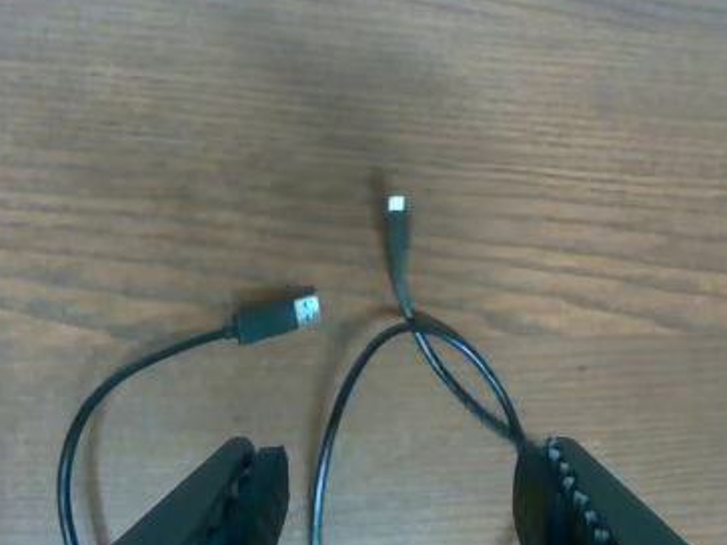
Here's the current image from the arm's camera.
From where the picture was taken, pixel 321,425 is about 29.6 cm away.
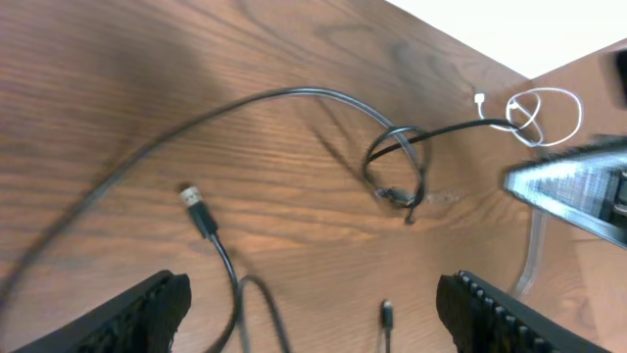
From where the picture was taken, pixel 404,92 is about 45.6 cm away.
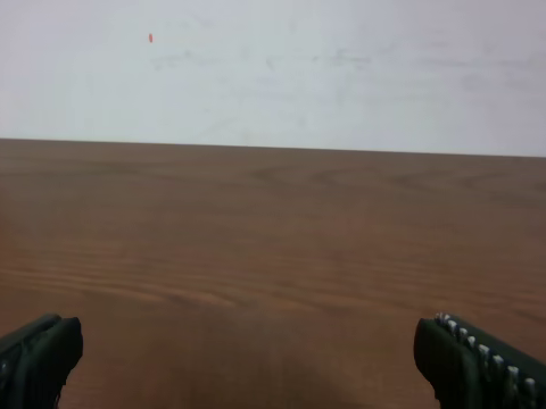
From where the picture was taken, pixel 200,355 is about 27.2 cm away.
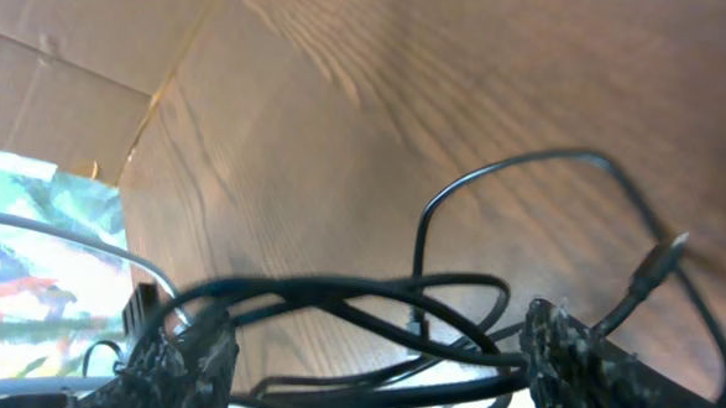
From where the picture was taken, pixel 677,100 is about 19.7 cm away.
